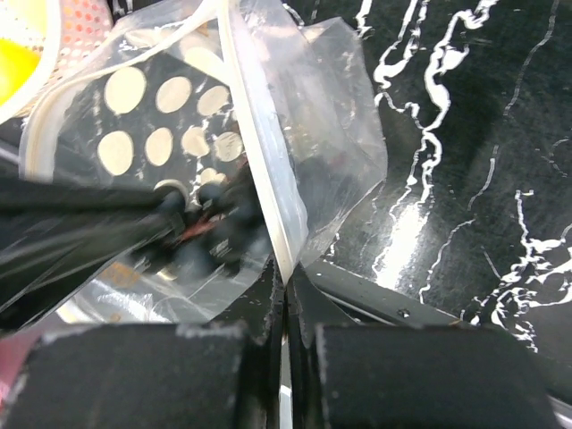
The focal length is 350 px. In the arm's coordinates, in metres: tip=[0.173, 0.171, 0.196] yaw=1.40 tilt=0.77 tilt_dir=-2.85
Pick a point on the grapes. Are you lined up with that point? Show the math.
Grapes: at (214, 234)
Going straight down, the gripper lands at: (371, 201)
Error right in the picture ≈ -0.046 m
Error up in the picture ≈ 0.005 m, after correcting for the viewing angle (in raw pixels, the point is below the landing spot)
Picture right, in the arm's axes = (cos(yaw), sin(yaw)) = (cos(1.40), sin(1.40)) = (0.170, 0.985)
Picture up, in the arm's axes = (-sin(yaw), cos(yaw)) = (-0.985, 0.170)
Move = error right × picture right + error up × picture up = -0.046 × (0.170, 0.985) + 0.005 × (-0.985, 0.170) = (-0.013, -0.044) m
Target = tip + move = (0.173, 0.171) + (-0.013, -0.044) = (0.160, 0.127) m
Distance to move = √((-0.013)² + (-0.044)²) = 0.046 m
Lined up (within 0.02 m)? 0.046 ≥ 0.02, so no
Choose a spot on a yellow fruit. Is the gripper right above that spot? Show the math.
Yellow fruit: at (13, 54)
Going straight down, the gripper lands at: (371, 201)
Error right in the picture ≈ -0.360 m
Error up in the picture ≈ 0.149 m
Picture right, in the arm's axes = (cos(yaw), sin(yaw)) = (cos(1.40), sin(1.40)) = (0.170, 0.985)
Picture up, in the arm's axes = (-sin(yaw), cos(yaw)) = (-0.985, 0.170)
Move = error right × picture right + error up × picture up = -0.360 × (0.170, 0.985) + 0.149 × (-0.985, 0.170) = (-0.208, -0.329) m
Target = tip + move = (0.173, 0.171) + (-0.208, -0.329) = (-0.035, -0.158) m
Distance to move = √((-0.208)² + (-0.329)²) = 0.389 m
Lined up (within 0.02 m)? 0.389 ≥ 0.02, so no
